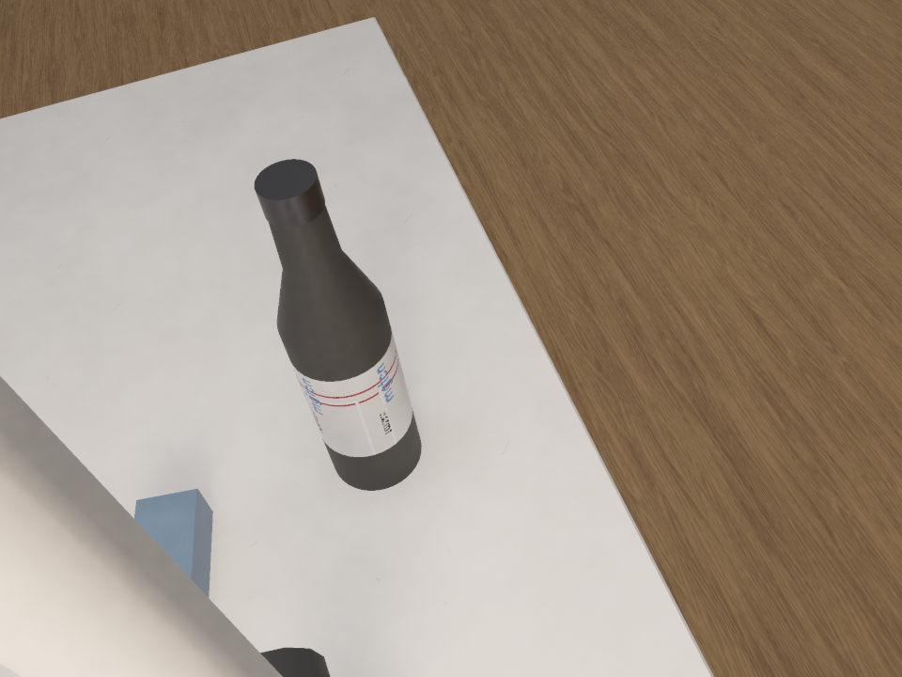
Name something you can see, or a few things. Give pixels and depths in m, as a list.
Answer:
- bottle (337,336): 0.451 m

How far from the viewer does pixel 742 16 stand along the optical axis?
2.511m

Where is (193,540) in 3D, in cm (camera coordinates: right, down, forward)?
(-15.4, 12.0, 51.7)

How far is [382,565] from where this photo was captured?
20.64 inches

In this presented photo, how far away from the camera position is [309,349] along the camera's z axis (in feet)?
1.494

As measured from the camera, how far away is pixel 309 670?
34.4cm

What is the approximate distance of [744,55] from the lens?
238.5 cm

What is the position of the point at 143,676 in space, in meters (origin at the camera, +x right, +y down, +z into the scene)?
(-0.078, 0.085, 0.219)

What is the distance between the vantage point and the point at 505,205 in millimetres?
2100

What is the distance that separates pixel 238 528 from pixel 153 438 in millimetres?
105

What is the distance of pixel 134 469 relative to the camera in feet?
1.948

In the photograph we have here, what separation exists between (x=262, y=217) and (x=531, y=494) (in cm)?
36.2

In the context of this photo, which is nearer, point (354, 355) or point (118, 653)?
point (118, 653)

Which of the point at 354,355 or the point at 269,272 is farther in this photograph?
the point at 269,272

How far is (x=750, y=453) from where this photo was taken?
1.574 meters

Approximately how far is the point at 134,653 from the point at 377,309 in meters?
0.272

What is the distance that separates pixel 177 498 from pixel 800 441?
4.327 ft
